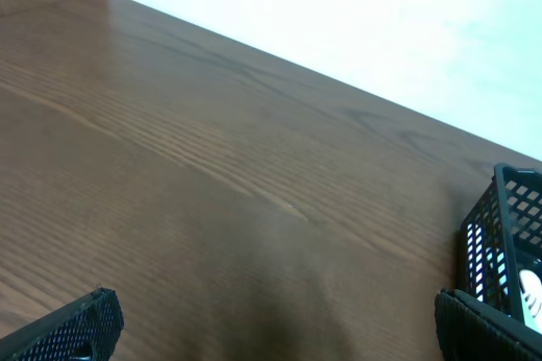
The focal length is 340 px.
With respect to the fingers, the black container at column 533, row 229 is located on the right.
The forward offset of the black container from the gripper's fingertips along the gripper's pointing direction is 0.239 meters.
